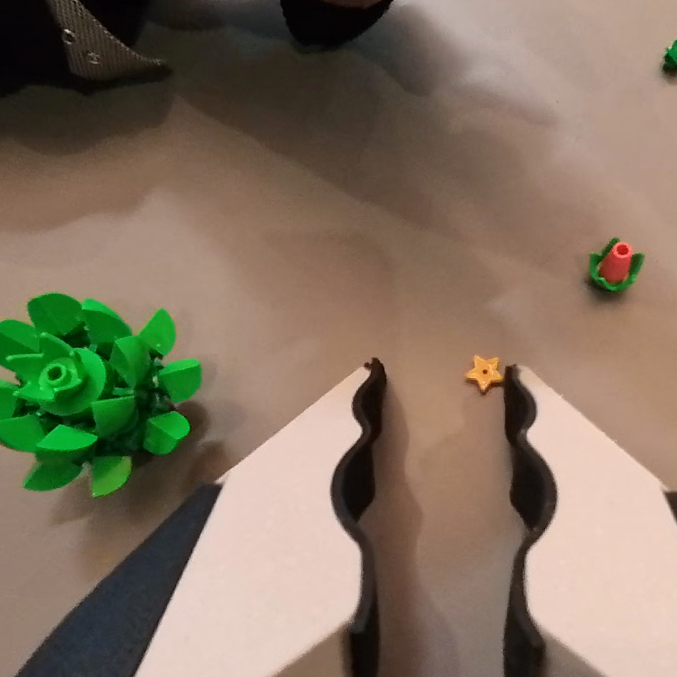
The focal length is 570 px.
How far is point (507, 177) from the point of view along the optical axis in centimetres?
17.6

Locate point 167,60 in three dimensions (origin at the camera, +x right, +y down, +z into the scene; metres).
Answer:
(-0.052, -0.090, 0.223)

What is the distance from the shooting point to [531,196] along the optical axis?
0.17 m

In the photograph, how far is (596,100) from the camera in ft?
0.59

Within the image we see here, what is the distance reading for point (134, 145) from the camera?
8.29 inches

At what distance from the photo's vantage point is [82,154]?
21.3cm

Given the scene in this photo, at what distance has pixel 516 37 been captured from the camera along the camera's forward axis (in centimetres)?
19.6

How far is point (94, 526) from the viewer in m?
0.16

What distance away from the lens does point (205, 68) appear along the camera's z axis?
0.714 feet

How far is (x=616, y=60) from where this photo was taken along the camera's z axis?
0.18 meters
